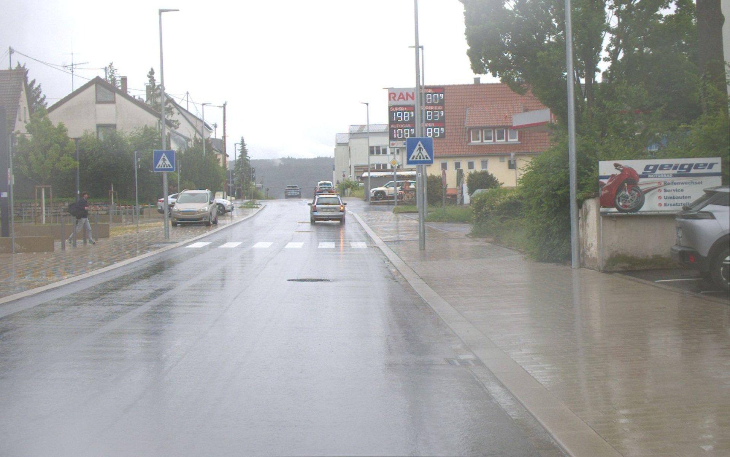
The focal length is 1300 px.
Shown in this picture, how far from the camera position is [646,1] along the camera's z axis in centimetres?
3767

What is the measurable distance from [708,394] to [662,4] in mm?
29204

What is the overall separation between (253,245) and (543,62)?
13324mm

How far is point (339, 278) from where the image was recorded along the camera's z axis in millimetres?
36035

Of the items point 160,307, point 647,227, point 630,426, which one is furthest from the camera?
point 160,307

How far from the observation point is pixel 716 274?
64.8 ft

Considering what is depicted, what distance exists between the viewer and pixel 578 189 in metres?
26.1

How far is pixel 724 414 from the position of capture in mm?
8958

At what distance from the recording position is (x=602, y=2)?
37.5 m

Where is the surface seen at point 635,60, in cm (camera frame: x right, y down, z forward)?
(785, -466, 3745)

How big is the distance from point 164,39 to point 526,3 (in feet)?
46.4

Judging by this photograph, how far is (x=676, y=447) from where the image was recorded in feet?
25.9

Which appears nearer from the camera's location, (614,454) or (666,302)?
(614,454)

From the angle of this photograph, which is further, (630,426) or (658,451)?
(630,426)

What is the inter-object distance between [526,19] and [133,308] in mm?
17664

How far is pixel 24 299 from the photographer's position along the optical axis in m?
18.8

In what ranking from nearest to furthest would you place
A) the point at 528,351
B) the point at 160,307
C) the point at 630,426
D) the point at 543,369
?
the point at 630,426, the point at 543,369, the point at 528,351, the point at 160,307

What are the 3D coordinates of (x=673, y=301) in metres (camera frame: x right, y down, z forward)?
(5.69, 1.40, 23.85)

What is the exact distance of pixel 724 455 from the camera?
762 centimetres

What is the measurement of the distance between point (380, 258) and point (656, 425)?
1071 inches

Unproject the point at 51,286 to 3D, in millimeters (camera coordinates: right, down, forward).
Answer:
(-5120, 1021, 21437)

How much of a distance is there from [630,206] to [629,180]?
470 millimetres

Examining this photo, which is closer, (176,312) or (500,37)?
(500,37)
